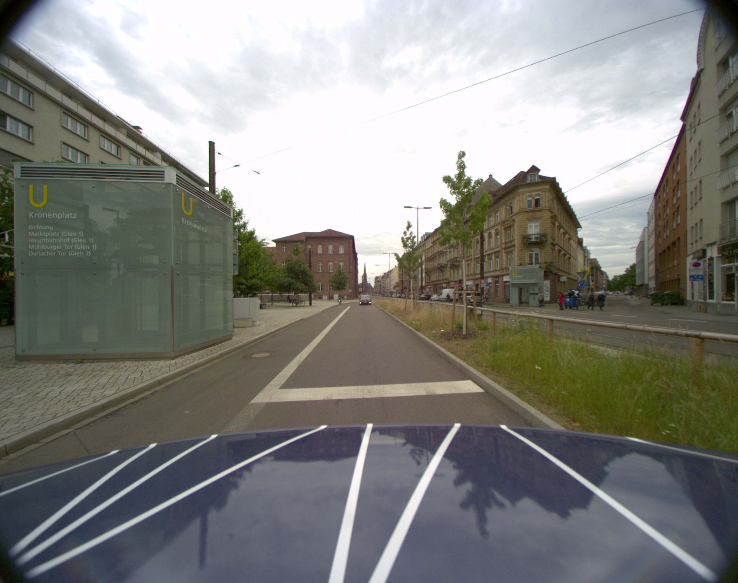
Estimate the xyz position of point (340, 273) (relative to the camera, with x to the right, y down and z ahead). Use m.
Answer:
(-6.32, -4.23, 53.86)

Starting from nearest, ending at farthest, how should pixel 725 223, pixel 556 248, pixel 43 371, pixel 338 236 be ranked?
pixel 43 371 → pixel 725 223 → pixel 556 248 → pixel 338 236

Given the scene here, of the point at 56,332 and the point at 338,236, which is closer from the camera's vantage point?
the point at 56,332

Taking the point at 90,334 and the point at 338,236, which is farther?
the point at 338,236

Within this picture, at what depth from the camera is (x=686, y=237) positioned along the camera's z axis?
23257 mm

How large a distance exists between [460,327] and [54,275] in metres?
10.9

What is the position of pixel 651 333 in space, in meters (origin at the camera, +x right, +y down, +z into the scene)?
(10.79, 1.51, 9.95)

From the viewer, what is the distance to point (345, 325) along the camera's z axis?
1357 centimetres

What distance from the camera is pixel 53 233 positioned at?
568 centimetres

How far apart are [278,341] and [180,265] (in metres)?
4.19

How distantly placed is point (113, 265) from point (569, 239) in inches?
2289

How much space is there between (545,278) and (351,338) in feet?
106

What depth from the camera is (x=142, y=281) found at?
5.79m

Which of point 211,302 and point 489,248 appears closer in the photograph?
point 211,302

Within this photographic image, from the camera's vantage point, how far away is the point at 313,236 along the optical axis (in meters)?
67.0

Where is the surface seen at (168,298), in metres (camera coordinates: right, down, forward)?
(-4.48, 0.10, 5.75)

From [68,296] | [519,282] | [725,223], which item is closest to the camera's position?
[68,296]

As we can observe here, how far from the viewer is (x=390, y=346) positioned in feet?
26.5

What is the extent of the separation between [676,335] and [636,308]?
2111cm

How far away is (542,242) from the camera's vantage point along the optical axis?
3241 cm

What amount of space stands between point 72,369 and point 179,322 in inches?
91.0

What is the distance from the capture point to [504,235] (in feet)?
122

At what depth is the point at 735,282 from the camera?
15492 mm
